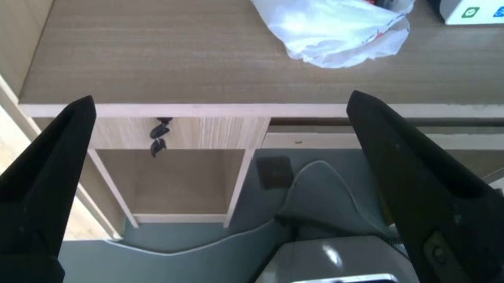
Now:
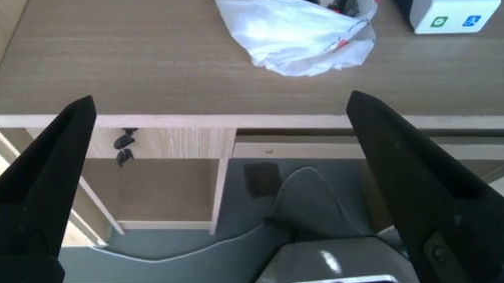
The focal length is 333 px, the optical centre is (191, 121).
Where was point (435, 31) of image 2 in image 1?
[466, 22]
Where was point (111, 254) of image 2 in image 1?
[125, 247]
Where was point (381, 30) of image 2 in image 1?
[413, 20]
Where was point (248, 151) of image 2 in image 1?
[278, 141]
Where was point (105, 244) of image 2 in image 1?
[120, 237]
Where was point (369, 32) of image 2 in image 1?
[403, 22]
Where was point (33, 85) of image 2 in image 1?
[70, 75]
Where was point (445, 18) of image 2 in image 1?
[476, 9]
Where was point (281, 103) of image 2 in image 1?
[317, 93]
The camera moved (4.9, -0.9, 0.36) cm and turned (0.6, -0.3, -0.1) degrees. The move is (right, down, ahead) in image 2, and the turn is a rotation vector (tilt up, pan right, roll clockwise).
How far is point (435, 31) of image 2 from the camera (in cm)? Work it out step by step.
Match in image 1: (466, 22)
Lens distortion: small
Corrected for the turn = (466, 22) rotated by (-0.6, 0.3, 0.1) degrees = (468, 26)
Parallax in x = 468 − 435 = 33 px
Pixels from centre = 468 − 191 = 277 px
Depth = (focal length × move right − pixels from centre × move ahead) ÷ parallax = (333 × 4.9 − 277 × 0.36) ÷ 33 = (1631.7 − 99.72) ÷ 33 = 1531.98 ÷ 33 = 46.4 cm
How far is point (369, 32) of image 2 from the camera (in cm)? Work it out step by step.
Match in image 1: (403, 22)
Lens distortion: small
Corrected for the turn = (403, 22) rotated by (-0.6, 0.3, 0.1) degrees = (405, 26)
Parallax in x = 405 − 369 = 36 px
Pixels from centre = 405 − 191 = 214 px
Depth = (focal length × move right − pixels from centre × move ahead) ÷ parallax = (333 × 4.9 − 214 × 0.36) ÷ 36 = (1631.7 − 77.04) ÷ 36 = 1554.66 ÷ 36 = 43.2 cm
